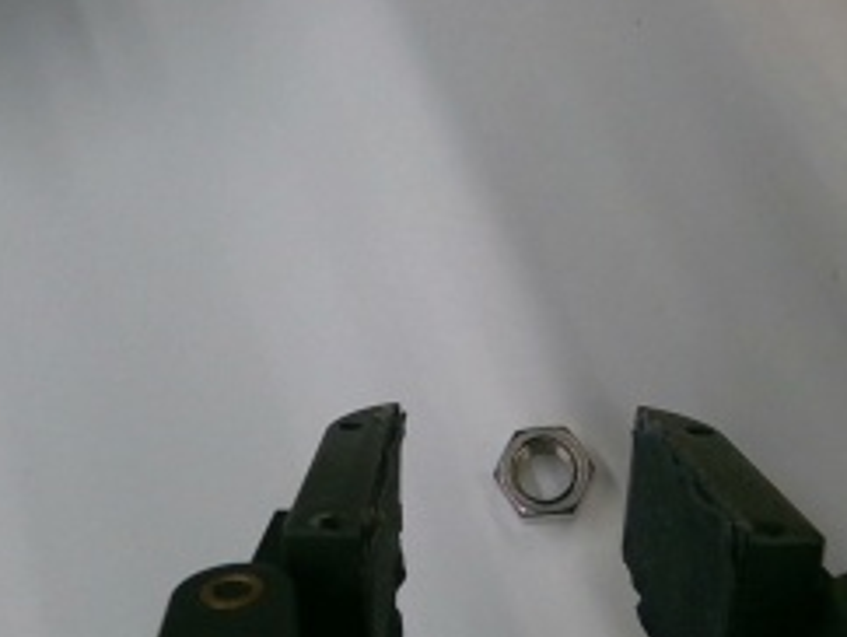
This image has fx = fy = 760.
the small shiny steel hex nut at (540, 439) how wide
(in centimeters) About 2.1 cm.
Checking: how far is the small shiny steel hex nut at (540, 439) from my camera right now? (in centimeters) About 18.3 cm.
